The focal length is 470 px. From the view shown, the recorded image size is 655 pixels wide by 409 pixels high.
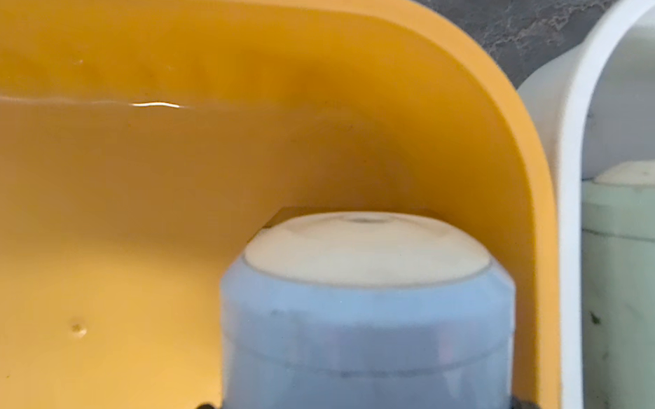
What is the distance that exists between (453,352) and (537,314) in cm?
4.7

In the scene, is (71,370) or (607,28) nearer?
(607,28)

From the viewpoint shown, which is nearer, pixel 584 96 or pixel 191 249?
pixel 584 96

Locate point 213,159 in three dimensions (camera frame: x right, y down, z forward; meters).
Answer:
(-0.036, -0.014, 0.155)

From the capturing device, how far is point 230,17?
3.92 inches

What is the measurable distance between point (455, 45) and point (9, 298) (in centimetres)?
14.6

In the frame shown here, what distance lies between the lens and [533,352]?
10.6cm

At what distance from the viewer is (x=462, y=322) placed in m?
0.07

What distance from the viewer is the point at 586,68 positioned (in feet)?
0.34

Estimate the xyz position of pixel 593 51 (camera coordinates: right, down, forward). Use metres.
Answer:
(0.063, -0.034, 0.104)

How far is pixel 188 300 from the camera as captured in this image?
15.7 centimetres

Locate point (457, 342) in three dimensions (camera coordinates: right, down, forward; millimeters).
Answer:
(19, 18, 68)

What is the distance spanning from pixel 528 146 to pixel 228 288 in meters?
0.07

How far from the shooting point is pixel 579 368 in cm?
10.7

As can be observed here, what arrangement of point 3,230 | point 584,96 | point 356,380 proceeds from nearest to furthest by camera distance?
1. point 356,380
2. point 584,96
3. point 3,230

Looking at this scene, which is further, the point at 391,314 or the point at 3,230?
the point at 3,230

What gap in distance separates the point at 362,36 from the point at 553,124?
0.160ft

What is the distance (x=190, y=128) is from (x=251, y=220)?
0.112 feet

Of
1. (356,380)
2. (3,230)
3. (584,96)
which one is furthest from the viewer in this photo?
(3,230)

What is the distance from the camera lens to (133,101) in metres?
0.15

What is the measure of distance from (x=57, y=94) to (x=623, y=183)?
158 millimetres

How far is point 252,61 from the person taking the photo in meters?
0.12

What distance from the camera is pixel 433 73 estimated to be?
11.0 centimetres
